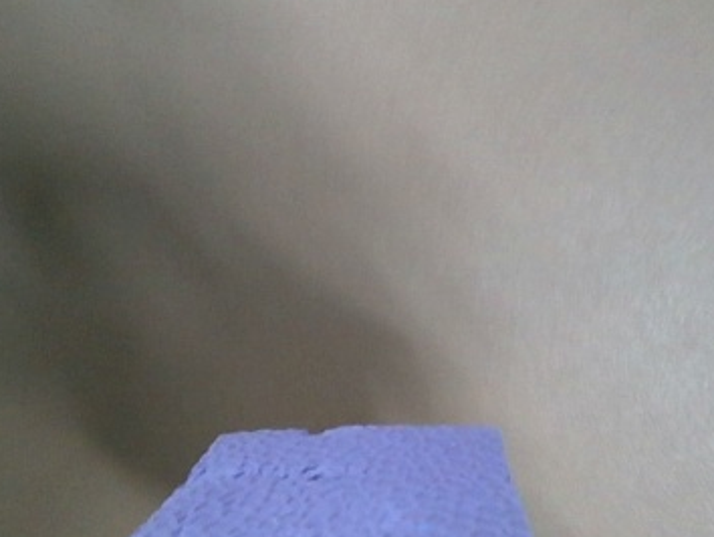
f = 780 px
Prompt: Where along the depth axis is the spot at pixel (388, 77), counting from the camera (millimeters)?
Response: Approx. 219 mm

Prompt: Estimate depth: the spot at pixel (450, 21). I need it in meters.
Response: Approx. 0.216 m

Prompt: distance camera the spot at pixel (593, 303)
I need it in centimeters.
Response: Approx. 21.6 cm

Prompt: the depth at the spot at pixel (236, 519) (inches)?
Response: Approx. 4.4 in

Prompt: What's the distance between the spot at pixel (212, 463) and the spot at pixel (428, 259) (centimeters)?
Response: Approx. 10.1 cm

